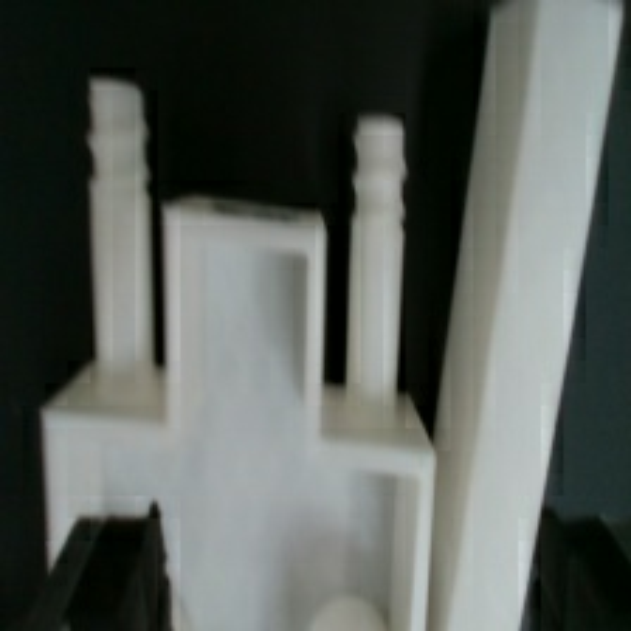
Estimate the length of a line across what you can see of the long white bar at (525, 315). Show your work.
Real span ≈ 3.4 cm
Edge pixels: (452, 304), (572, 322)
Span in the image = √((572 - 452)² + (322 - 304)²) = 121 px
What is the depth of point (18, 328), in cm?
13.8
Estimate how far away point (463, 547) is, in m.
0.119
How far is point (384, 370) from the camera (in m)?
0.125
